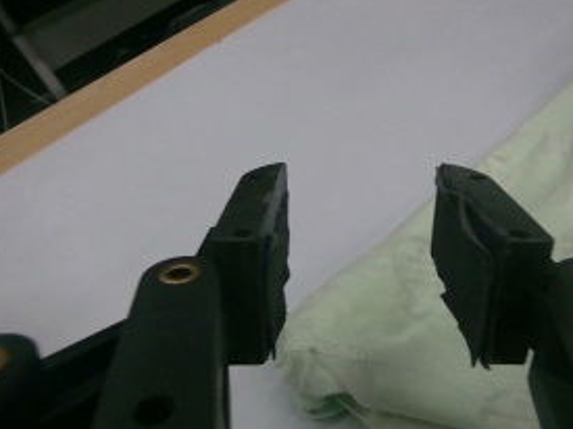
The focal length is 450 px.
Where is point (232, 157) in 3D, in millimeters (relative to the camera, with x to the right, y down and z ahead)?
(-28, -31, 247)

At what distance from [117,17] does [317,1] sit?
1.41 metres

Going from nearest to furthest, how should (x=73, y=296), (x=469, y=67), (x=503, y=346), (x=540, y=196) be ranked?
(x=503, y=346) → (x=540, y=196) → (x=73, y=296) → (x=469, y=67)

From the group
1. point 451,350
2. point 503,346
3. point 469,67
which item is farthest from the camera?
point 469,67

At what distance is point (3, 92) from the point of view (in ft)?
4.88

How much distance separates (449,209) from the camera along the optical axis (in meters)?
0.09

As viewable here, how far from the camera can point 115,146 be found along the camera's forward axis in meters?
0.28

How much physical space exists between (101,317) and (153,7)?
164.4 centimetres

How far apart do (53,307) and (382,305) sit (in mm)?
149

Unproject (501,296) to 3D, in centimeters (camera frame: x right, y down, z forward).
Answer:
(3.7, 1.4, 7.5)

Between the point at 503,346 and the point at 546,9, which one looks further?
the point at 546,9

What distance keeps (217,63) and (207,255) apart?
0.27 metres

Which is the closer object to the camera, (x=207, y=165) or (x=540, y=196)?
(x=540, y=196)

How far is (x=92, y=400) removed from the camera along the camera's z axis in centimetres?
6.9

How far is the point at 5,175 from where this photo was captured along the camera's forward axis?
0.971ft

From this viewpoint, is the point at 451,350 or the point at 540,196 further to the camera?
the point at 540,196

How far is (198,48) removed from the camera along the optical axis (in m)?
0.39

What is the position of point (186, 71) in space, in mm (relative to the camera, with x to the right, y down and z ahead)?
(-69, -101, 328)

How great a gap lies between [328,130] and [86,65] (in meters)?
1.64

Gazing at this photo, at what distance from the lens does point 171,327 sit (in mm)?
65

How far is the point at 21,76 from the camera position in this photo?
147.7cm

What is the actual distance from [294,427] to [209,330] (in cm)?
9.5

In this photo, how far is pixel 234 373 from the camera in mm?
162
